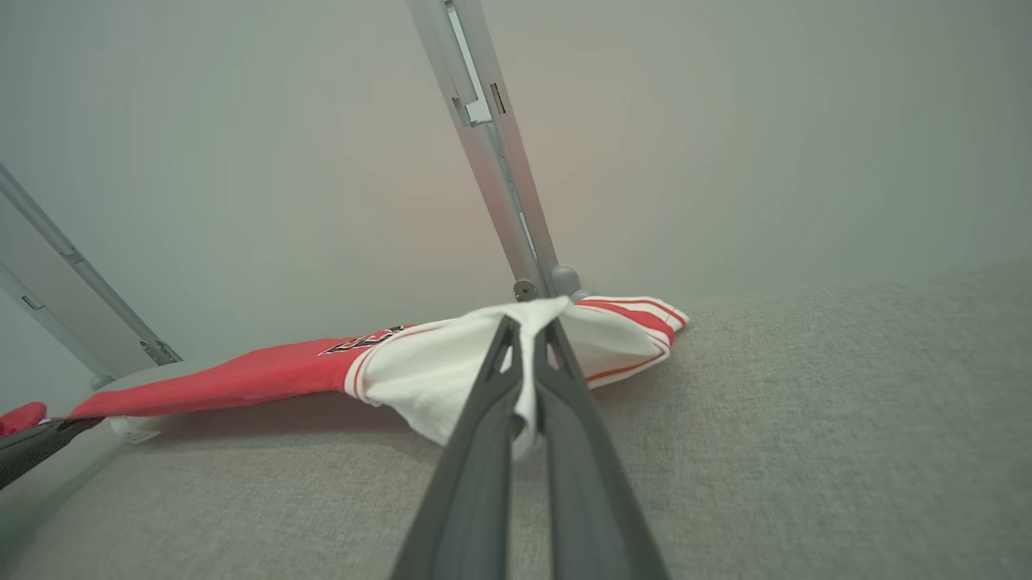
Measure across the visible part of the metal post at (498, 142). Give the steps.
True size ≈ 7.3 cm
Endpoints: (466, 155), (520, 135)
Apparent size = sqrt((520 - 466)^2 + (155 - 135)^2) = 58 px
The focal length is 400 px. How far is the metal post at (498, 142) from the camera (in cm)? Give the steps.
Distance from the camera = focal length * true size / apparent size = 400 * 7.3 / 58 = 50.3 cm
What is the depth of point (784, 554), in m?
0.135
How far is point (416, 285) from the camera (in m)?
0.639
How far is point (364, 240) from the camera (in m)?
0.614
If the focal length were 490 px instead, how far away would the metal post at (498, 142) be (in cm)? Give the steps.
Distance from the camera = focal length * true size / apparent size = 490 * 7.3 / 58 = 61.7 cm
